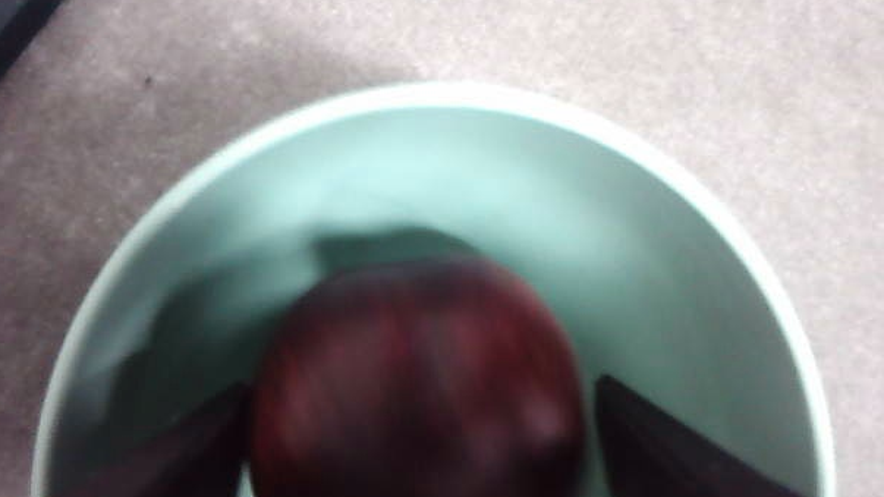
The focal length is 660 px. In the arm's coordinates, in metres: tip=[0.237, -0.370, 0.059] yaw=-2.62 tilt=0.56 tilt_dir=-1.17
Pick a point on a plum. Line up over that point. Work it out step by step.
Plum: pixel (418, 417)
Spot straight below the gripper: (431, 398)
Offset right in the image ≈ -0.004 m
Offset up in the image ≈ -0.001 m
Image right, in the arm's axes = (cos(yaw), sin(yaw)) = (cos(-2.62), sin(-2.62)) = (-0.867, -0.498)
Image up, in the arm's axes = (-sin(yaw), cos(yaw)) = (0.498, -0.867)
Move = offset right * image right + offset up * image up = -0.004 * (-0.867, -0.498) + (-0.001) * (0.498, -0.867) = (0.003, 0.003) m
Target = tip + move = (0.237, -0.370) + (0.003, 0.003) = (0.240, -0.367) m
Length of the move = sqrt(0.003^2 + 0.003^2) = 0.004 m
Already lined up (within 0.02 m)? 0.004 < 0.02, so yes
